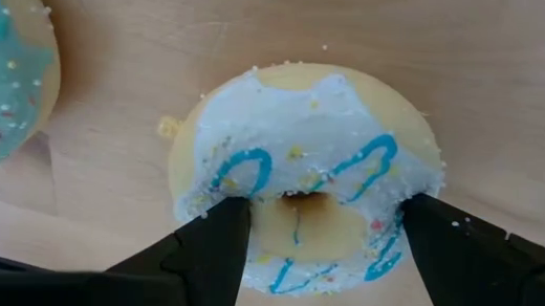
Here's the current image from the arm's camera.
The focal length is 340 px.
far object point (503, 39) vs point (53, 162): Point (53, 162).
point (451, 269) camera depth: 8 cm.
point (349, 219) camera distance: 10 cm.
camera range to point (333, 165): 9 cm.
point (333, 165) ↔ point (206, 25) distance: 5 cm.
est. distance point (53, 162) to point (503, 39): 16 cm.
